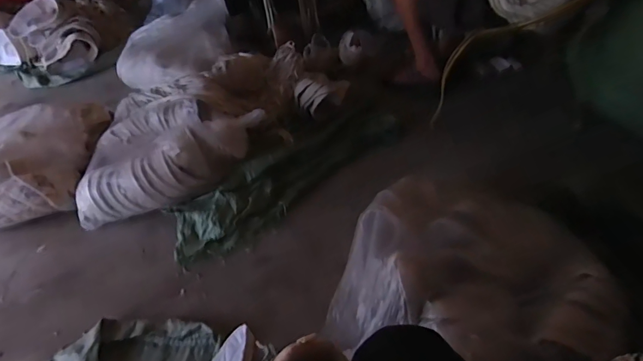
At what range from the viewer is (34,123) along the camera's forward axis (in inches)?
53.12

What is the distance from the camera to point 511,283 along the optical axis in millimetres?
798

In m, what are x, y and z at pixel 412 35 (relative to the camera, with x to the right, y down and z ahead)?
(0.325, -0.522, 1.515)

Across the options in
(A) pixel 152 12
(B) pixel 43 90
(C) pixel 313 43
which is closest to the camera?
(C) pixel 313 43

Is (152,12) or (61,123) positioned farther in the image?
(152,12)

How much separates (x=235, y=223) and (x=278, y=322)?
325 millimetres

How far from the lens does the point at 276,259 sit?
3.669ft

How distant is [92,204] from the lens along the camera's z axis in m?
1.194

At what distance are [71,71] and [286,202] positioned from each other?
142.6 cm

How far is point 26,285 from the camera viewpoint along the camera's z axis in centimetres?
113.0

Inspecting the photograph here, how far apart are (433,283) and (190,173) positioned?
734mm

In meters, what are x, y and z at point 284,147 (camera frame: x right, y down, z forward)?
(-0.119, -0.107, 1.385)

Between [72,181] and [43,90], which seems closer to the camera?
[72,181]

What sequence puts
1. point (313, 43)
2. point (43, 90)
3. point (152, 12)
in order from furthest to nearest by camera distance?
point (152, 12) → point (43, 90) → point (313, 43)

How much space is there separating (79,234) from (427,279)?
1031 mm

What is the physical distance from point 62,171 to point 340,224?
0.856m

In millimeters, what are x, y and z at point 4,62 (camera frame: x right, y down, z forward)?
(-1627, -604, 2192)

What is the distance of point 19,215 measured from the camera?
1.211 metres

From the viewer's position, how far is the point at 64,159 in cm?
132.4

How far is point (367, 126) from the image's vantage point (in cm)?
136.5

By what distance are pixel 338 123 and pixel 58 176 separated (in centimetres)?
87.1

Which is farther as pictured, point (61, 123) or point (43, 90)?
point (43, 90)

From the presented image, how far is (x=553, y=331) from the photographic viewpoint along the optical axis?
70.9 centimetres
